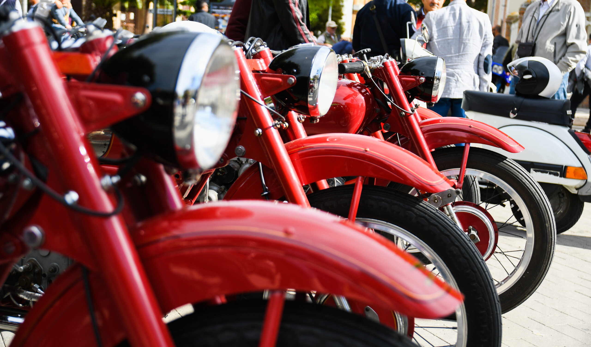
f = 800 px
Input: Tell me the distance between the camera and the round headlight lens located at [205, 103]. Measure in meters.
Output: Around 1.013 m
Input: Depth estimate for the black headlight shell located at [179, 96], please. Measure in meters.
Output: Around 0.976 m
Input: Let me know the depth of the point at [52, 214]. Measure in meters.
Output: Around 1.011 m
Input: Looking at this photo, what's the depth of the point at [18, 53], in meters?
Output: Around 0.969 m
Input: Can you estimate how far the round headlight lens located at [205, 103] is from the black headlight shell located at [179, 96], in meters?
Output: Around 0.046 m
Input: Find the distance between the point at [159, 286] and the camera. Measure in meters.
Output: Around 0.992 m
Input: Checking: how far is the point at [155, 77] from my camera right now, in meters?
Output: Around 0.989 m
